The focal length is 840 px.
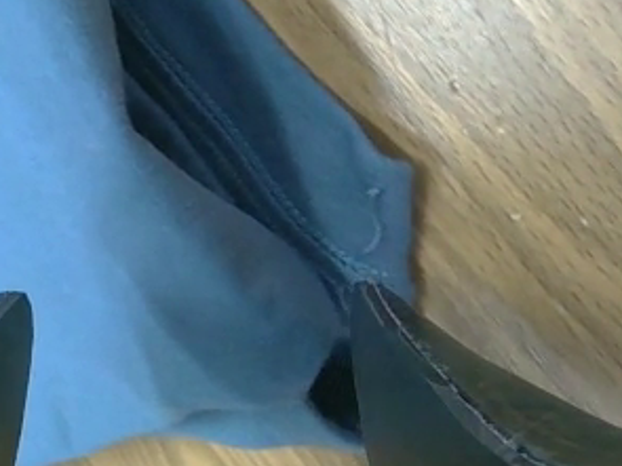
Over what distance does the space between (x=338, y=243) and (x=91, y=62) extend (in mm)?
63

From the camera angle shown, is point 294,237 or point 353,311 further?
point 294,237

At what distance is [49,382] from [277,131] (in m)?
0.091

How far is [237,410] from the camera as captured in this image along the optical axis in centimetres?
18.8

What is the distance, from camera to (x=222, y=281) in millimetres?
170

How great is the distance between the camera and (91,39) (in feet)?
0.545

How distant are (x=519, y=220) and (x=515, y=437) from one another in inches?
3.10

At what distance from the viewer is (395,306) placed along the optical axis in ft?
0.435

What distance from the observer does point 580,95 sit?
0.474ft

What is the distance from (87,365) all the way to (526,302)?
0.102 m

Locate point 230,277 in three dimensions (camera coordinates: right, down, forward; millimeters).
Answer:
(-17, 9, 170)

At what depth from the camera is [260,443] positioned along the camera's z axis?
199 mm

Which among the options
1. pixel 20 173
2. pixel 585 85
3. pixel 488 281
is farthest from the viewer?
pixel 20 173

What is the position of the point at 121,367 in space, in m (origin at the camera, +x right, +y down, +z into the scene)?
(-0.044, 0.031, 0.190)

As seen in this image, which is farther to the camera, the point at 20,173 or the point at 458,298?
the point at 20,173

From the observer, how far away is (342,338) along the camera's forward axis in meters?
0.183

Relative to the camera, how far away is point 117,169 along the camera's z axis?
0.168 m

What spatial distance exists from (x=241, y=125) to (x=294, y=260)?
32 millimetres

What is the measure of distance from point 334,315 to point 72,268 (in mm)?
60

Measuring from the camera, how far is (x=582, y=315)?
0.156 m

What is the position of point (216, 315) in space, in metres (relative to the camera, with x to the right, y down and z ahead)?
(-0.020, 0.017, 0.173)

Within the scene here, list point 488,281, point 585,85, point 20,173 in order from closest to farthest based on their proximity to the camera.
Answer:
point 585,85
point 488,281
point 20,173
